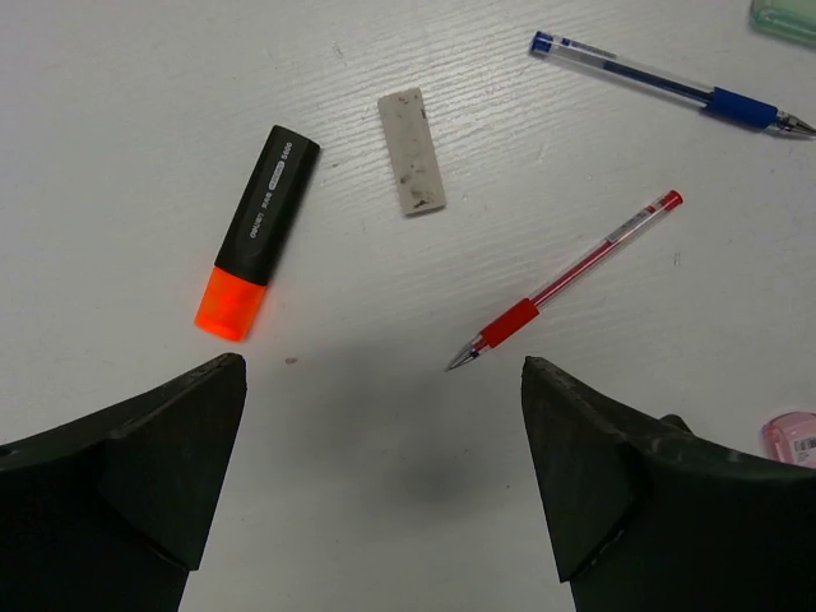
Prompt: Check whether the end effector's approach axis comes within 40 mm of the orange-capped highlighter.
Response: No.

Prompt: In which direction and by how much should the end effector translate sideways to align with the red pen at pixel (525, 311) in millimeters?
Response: The lateral move that lines the hand up with the red pen at pixel (525, 311) is 68 mm right.

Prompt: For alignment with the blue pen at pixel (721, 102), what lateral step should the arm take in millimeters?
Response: The left/right gap between the gripper fingers and the blue pen at pixel (721, 102) measures 150 mm right.

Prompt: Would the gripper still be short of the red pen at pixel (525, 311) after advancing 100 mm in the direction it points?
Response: No.

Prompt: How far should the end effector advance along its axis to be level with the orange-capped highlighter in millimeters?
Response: The along-axis distance from the fingertips to the orange-capped highlighter works out to 89 mm.

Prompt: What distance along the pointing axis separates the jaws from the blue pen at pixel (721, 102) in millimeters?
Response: To be level with the blue pen at pixel (721, 102), the gripper must still advance 133 mm.

